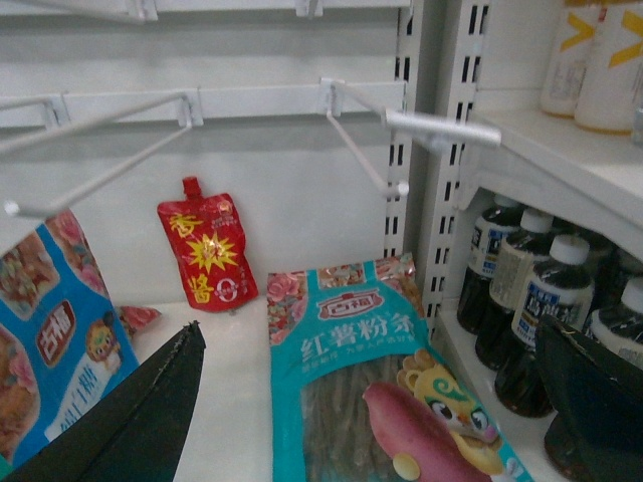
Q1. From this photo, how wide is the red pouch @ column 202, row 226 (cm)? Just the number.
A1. 9.0

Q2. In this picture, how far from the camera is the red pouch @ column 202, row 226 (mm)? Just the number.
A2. 489

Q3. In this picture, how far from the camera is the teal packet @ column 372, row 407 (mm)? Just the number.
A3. 337

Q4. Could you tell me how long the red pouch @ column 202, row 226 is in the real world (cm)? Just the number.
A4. 17.4

